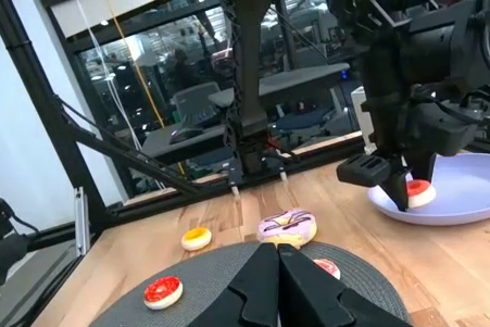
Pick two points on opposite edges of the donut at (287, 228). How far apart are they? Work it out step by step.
True span ≈ 8.0 cm
Opposite edges: (260, 221), (315, 231)
Span in the image = sqrt((315 - 260)^2 + (231 - 221)^2) = 56 px
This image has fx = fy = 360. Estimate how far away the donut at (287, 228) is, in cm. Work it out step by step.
Depth = focal length * true span / span in the image = 360 * 8.0 / 56 = 51.4 cm
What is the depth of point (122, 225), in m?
0.784
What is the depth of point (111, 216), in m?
0.785
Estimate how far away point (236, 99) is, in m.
0.671
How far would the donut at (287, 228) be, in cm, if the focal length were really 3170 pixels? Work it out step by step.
Depth = focal length * true span / span in the image = 3170 * 8.0 / 56 = 452.9 cm
